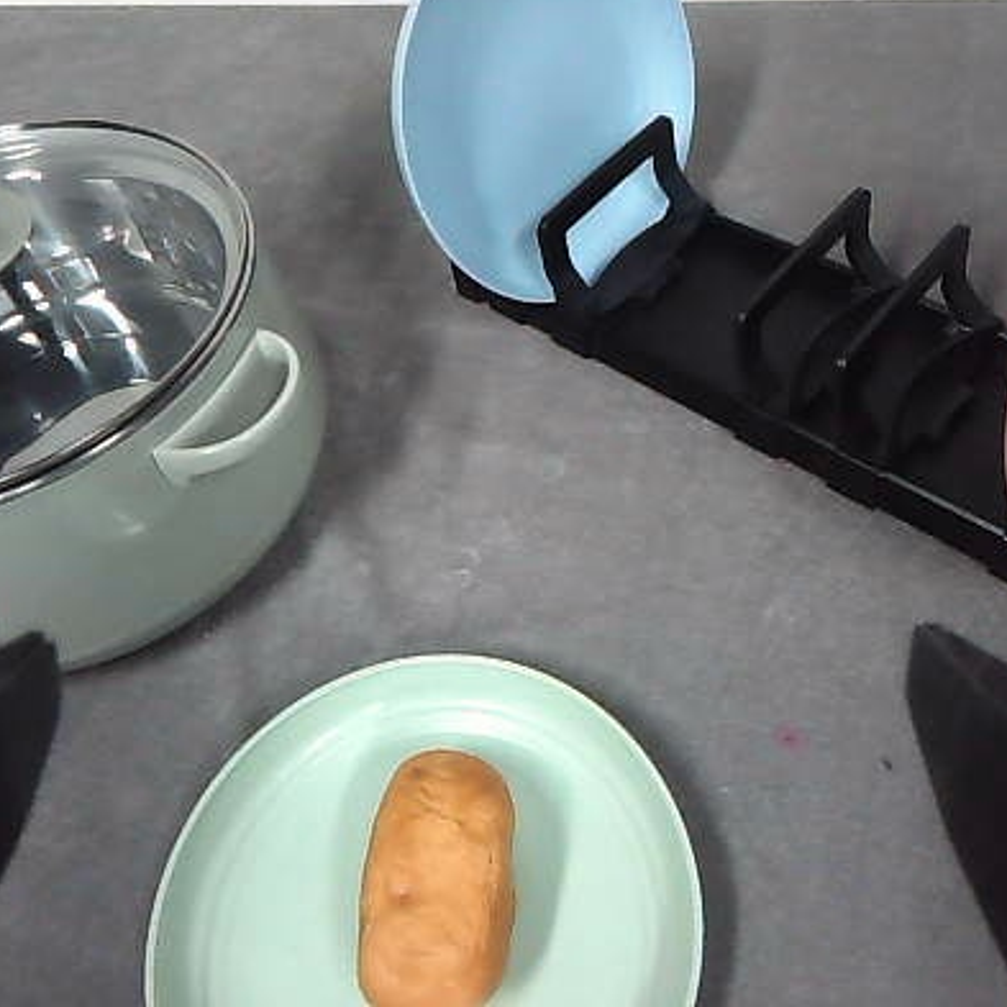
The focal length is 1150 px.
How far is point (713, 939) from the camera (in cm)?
41.7
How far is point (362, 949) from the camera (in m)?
0.391
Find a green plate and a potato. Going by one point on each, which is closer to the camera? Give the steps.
Green plate: pixel (629, 790), depth ≈ 44.2 cm
Potato: pixel (431, 877), depth ≈ 39.2 cm
Depths: 39.2 < 44.2
Answer: potato
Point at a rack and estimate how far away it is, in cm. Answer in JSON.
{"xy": [846, 380], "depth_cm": 49.7}
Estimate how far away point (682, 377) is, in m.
0.569
